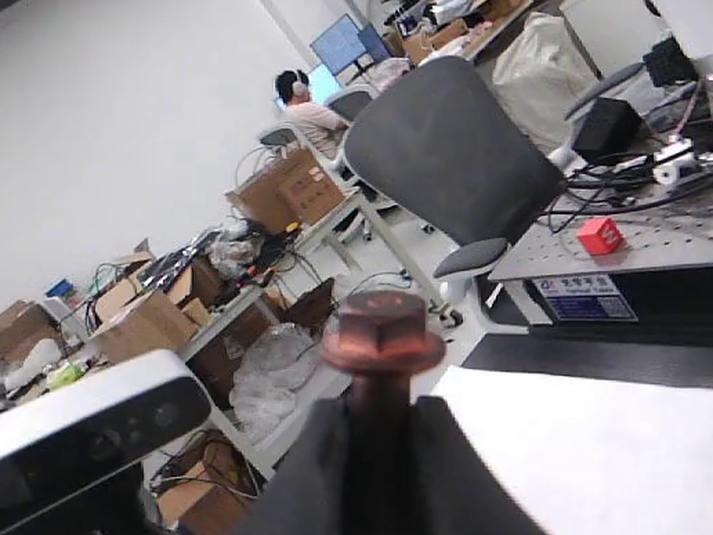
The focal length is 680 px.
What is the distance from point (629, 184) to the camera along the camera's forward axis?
2.687 feet

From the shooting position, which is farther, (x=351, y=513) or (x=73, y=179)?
(x=73, y=179)

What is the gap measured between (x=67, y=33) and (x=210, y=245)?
6.974ft

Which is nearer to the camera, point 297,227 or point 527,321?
point 527,321

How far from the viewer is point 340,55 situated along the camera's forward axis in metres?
4.578

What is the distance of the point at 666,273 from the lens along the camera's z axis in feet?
2.198

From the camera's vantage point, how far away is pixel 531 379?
76.1 cm

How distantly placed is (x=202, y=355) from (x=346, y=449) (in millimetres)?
2892

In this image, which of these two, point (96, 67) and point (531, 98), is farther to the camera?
point (96, 67)

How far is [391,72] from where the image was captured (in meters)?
3.885

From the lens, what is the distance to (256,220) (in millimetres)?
2644

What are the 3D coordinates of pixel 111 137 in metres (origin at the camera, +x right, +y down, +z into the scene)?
(-1.439, -0.765, 4.027)

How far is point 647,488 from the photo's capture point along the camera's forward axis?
538 millimetres

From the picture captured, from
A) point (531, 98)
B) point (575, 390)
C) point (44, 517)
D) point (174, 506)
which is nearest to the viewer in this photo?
point (44, 517)

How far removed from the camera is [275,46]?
14.771 feet

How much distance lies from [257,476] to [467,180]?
1.509m

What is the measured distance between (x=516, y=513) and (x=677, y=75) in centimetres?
95.6

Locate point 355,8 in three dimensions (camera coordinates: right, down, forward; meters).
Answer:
(-0.005, -1.840, 4.785)

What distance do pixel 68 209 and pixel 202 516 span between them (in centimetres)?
216.5

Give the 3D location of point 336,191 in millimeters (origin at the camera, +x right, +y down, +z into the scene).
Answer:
(-78, -295, 2619)

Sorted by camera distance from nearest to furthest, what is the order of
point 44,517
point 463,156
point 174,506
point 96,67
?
point 44,517, point 463,156, point 174,506, point 96,67

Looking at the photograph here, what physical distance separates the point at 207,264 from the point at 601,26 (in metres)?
2.442

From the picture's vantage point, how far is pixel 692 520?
489 millimetres
